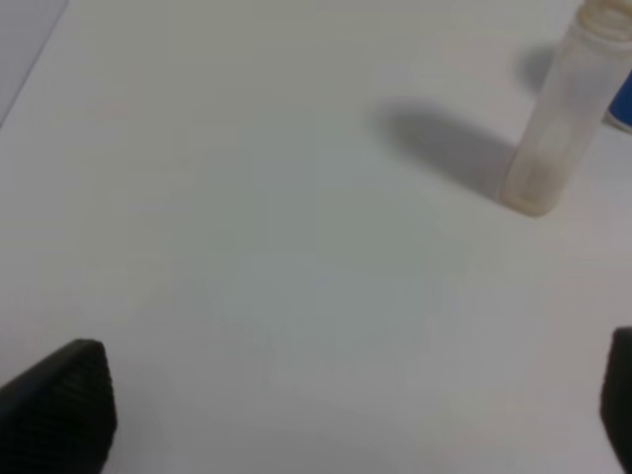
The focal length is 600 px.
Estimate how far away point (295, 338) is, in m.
0.366
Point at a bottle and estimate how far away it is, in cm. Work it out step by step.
Pixel: (563, 119)
Edge pixels: (541, 87), (600, 121)
Size in pixels = √((600 - 541)² + (121 - 87)²) = 68 px
True size ≈ 4.1 cm
Distance = focal length × true size / size in pixels = 600 × 4.1 / 68 = 36.2 cm
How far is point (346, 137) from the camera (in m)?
0.479
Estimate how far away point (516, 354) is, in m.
0.368
